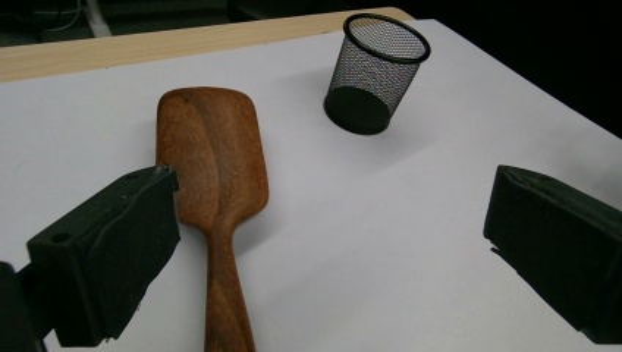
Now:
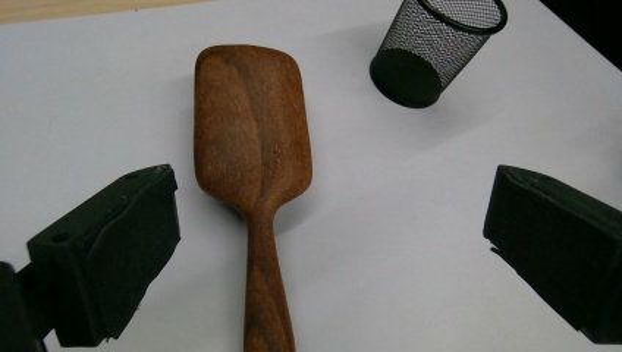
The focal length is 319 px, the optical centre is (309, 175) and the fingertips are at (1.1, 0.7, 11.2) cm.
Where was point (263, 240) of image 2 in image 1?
[222, 255]
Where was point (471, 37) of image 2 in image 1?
[405, 67]
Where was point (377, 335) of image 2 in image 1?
[344, 342]
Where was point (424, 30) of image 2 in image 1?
[363, 67]
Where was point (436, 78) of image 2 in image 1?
[384, 108]
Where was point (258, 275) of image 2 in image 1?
[218, 288]
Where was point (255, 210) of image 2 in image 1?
[214, 227]
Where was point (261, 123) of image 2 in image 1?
[218, 151]
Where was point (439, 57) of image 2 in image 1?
[381, 90]
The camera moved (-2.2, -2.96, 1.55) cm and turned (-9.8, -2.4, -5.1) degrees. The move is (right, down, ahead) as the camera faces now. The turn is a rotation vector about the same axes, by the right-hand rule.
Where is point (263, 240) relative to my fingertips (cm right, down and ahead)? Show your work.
Match in image 1: (222, 255)
Lens distortion: small
Without the rotation = (222, 255) rotated by (9.8, 2.4, 5.1) degrees = (234, 191)
Disparity in y = 191 - 240 = -49 px
Pixels from centre = 191 - 175 = 16 px
Depth = (focal length * move down - pixels from centre * move ahead) / disparity = (319 * (-2.96) - 16 * 1.55) / (-49) = (-944.24 - 24.8) / (-49) = -969.04 / (-49) = 19.8 cm
Right of the camera = (x - centre x) * depth / focal length = (263 - 309) * 19.8 / 319 = -2.9 cm
Down from the camera = (y - centre y) * depth / focal length = (240 - 175) * 19.8 / 319 = 4.0 cm
Offset = (right, down, depth) - fingertips = (-2.9, 4.0, 19.8) - (1.1, 0.7, 11.2) = (-4.0, 3.3, 8.6) cm
Between the fingers? no
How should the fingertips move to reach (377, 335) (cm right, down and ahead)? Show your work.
Match in image 1: (344, 342)
Lens distortion: small
Without the rotation = (344, 342) rotated by (9.8, 2.4, 5.1) degrees = (343, 281)
Disparity in y = 281 - 335 = -54 px
Pixels from centre = 281 - 175 = 106 px
Depth = (focal length * move down - pixels from centre * move ahead) / disparity = (319 * (-2.96) - 106 * 1.55) / (-54) = (-944.24 - 164.3) / (-54) = -1108.54 / (-54) = 20.5 cm
Right of the camera = (x - centre x) * depth / focal length = (377 - 309) * 20.5 / 319 = 4.4 cm
Down from the camera = (y - centre y) * depth / focal length = (335 - 175) * 20.5 / 319 = 10.3 cm
Offset = (right, down, depth) - fingertips = (4.4, 10.3, 20.5) - (1.1, 0.7, 11.2) = (3.3, 9.6, 9.3) cm
Between the fingers? no
